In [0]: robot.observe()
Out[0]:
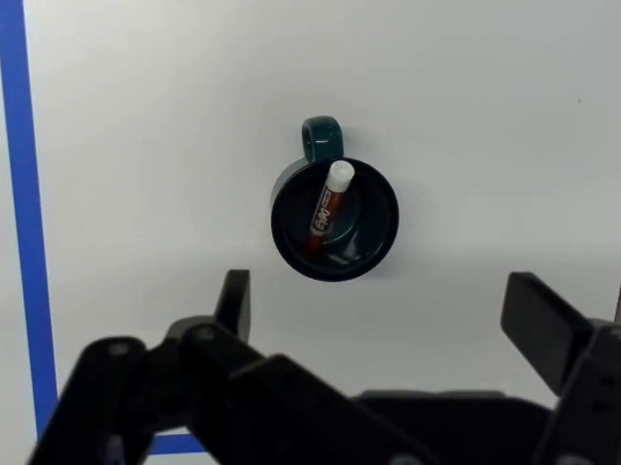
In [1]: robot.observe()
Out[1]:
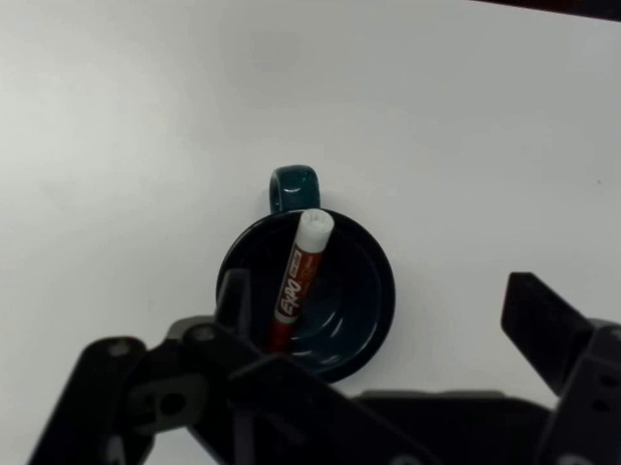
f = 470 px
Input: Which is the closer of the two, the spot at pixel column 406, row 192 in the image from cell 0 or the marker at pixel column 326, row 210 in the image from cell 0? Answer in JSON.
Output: {"estimate": "marker at pixel column 326, row 210 in the image from cell 0"}
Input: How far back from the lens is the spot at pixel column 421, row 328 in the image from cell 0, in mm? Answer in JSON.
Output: {"estimate_mm": 521}
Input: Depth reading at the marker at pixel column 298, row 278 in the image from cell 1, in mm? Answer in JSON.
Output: {"estimate_mm": 284}
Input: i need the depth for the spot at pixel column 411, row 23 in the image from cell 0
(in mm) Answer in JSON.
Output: {"estimate_mm": 445}
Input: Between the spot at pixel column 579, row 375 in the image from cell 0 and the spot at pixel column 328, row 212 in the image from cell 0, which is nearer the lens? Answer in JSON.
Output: {"estimate": "spot at pixel column 579, row 375 in the image from cell 0"}
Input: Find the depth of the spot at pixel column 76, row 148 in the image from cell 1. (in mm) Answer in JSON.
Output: {"estimate_mm": 338}
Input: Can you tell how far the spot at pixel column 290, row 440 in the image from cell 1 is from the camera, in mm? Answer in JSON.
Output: {"estimate_mm": 82}
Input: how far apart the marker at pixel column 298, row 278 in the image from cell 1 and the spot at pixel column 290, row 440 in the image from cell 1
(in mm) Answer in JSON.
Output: {"estimate_mm": 202}
